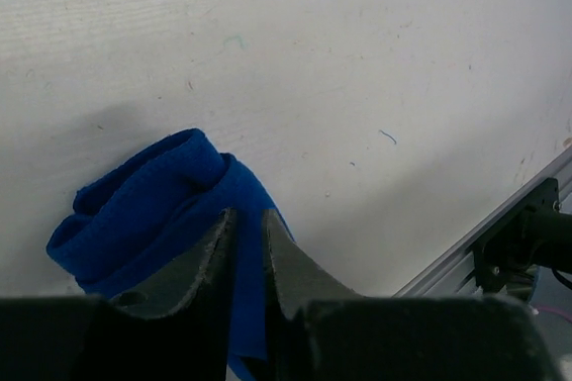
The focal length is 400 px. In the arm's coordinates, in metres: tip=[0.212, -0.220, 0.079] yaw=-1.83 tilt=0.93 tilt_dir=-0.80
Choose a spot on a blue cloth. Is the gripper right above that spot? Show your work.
Blue cloth: pixel (137, 217)
Spot straight below the gripper: (239, 209)
Offset right in the image ≈ -0.036 m
Offset up in the image ≈ -0.001 m
Image right, in the arm's axes = (cos(yaw), sin(yaw)) = (cos(-1.83), sin(-1.83)) = (-0.256, -0.967)
Image up, in the arm's axes = (-sin(yaw), cos(yaw)) = (0.967, -0.256)
Move = offset right × image right + offset up × image up = -0.036 × (-0.256, -0.967) + (-0.001) × (0.967, -0.256) = (0.008, 0.035) m
Goal = tip + move = (0.212, -0.220) + (0.008, 0.035) = (0.220, -0.185) m
Distance to move = √(0.008² + 0.035²) = 0.036 m
Lined up (within 0.02 m)? 0.036 ≥ 0.02, so no
